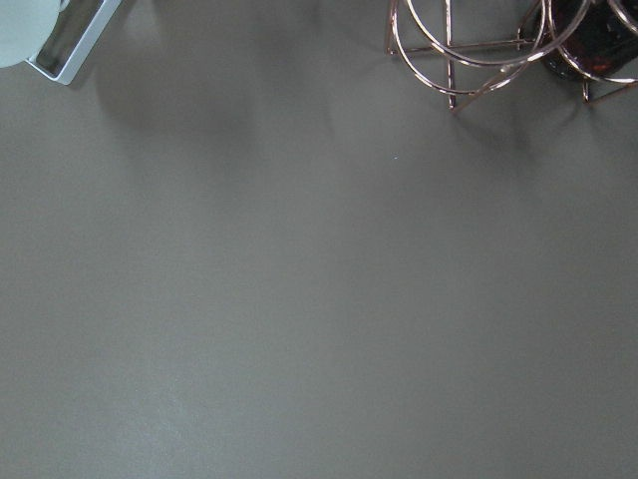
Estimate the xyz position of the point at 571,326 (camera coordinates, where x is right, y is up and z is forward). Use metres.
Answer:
(0.175, -0.059, 0.321)

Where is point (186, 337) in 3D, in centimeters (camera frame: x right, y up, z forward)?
(-9.7, -7.0, 34.0)

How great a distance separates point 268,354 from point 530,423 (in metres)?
0.192

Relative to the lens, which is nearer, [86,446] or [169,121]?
[169,121]

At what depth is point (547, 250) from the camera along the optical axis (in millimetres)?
318

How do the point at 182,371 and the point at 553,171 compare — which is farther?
the point at 182,371

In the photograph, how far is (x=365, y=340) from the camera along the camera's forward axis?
1.086 ft

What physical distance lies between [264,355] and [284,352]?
0.58 inches

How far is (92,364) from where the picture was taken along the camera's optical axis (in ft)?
1.138

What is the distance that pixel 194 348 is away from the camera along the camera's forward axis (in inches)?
13.39

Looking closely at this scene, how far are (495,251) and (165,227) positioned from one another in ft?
0.766

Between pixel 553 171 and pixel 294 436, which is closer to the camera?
pixel 553 171

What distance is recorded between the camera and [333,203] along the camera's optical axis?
1.066 ft

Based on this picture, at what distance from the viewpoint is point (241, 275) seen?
334mm

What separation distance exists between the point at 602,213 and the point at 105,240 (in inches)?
13.75

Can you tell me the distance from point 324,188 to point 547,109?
0.518 ft

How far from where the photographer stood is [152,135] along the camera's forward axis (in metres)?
0.330

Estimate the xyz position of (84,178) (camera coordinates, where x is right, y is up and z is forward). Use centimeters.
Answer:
(-17.1, 4.6, 33.6)

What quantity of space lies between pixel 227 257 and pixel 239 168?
0.212ft

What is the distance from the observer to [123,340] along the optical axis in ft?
1.128

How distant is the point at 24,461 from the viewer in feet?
1.168
